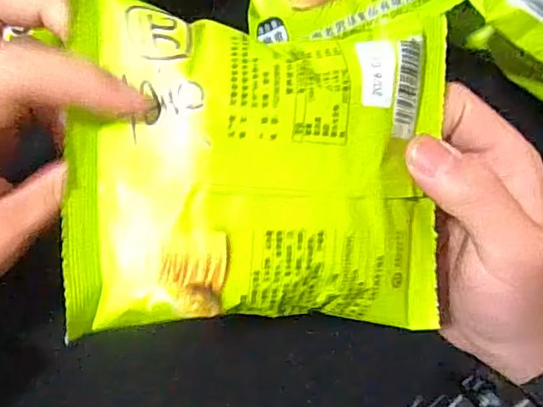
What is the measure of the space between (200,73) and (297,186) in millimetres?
49

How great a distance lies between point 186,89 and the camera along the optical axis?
0.177 meters

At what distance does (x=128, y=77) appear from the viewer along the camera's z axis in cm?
18.2

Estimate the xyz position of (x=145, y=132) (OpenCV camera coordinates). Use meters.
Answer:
(-0.043, -0.024, 0.179)

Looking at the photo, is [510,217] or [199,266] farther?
[510,217]

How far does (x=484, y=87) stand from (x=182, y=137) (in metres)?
0.213

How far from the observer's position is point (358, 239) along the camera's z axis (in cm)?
19.6

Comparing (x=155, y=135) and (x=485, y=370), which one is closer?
(x=155, y=135)

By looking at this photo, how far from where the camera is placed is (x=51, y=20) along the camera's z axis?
18.1 centimetres

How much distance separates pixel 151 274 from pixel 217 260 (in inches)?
0.93

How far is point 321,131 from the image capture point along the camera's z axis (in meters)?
0.185

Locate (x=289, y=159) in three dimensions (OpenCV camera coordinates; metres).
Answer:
(0.005, -0.014, 0.184)

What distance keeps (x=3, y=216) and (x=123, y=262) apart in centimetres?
4.9

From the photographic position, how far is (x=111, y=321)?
188 mm

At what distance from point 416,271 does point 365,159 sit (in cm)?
5.9

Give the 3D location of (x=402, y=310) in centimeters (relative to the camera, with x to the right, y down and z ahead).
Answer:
(5.1, 4.3, 22.0)

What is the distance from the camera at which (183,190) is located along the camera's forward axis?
178 millimetres

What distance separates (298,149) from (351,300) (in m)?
0.062

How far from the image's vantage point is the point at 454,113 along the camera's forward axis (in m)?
0.228

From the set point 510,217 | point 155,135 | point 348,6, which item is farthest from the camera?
point 348,6

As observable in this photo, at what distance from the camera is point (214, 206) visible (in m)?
0.180

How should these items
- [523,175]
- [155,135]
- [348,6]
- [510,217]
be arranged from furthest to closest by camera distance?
[348,6], [523,175], [510,217], [155,135]

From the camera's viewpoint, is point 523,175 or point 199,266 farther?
point 523,175
